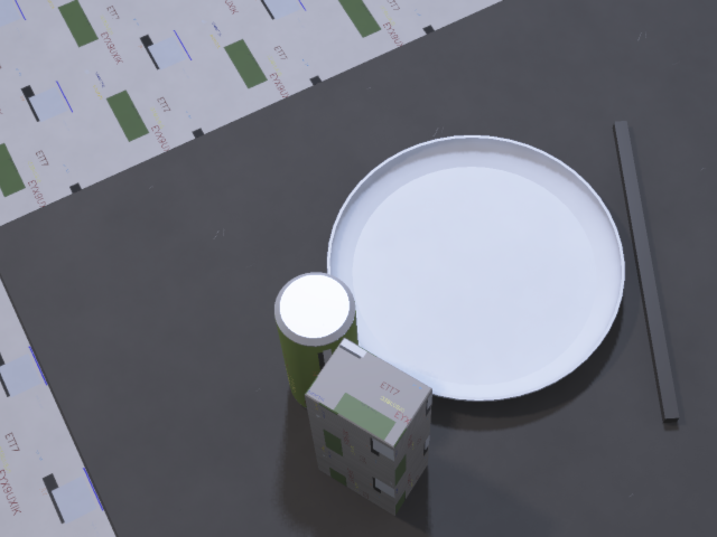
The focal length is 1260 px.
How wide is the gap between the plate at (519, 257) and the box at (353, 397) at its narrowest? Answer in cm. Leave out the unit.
3.7

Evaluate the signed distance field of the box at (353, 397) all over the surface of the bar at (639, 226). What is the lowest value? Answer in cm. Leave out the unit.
17.4

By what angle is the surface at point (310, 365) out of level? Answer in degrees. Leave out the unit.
90

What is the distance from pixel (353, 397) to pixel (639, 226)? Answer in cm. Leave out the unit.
32.4

